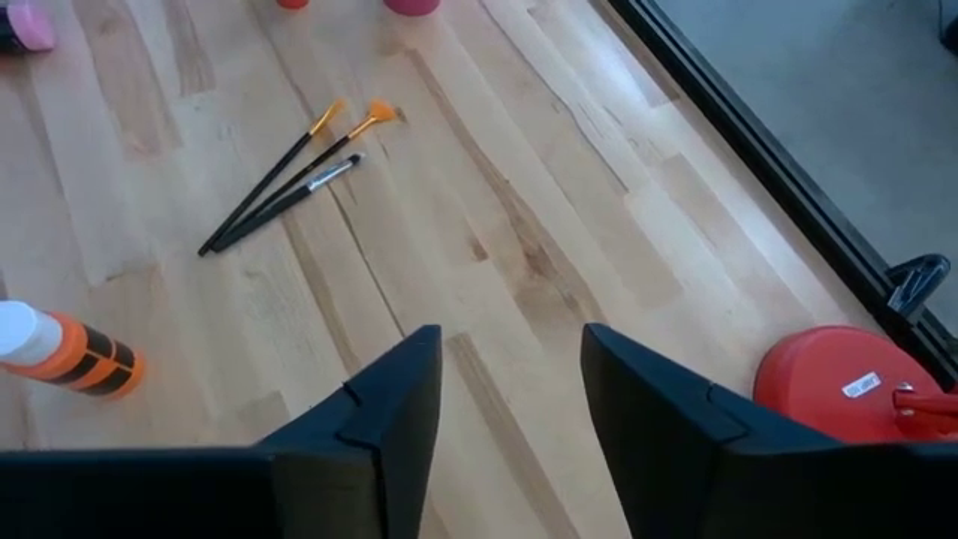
Operator: how far do the fingers have to go forward to get to the white cap near (32,331)
(in inches)
Robot: 4.1 inches
Operator: how far do the fingers have to go forward to get to the orange white-capped bottle near (57,352)
(in inches)
Robot: 4.5 inches
Operator: If I want the fingers aimed exactly at the orange white-capped bottle near (57,352), how do I shift them without going forward, in inches?
Robot: Left 8.7 inches / down 2.8 inches
Operator: Side offset from my fingertips to the white cap near (32,331), in inches?
Robot: Left 8.6 inches
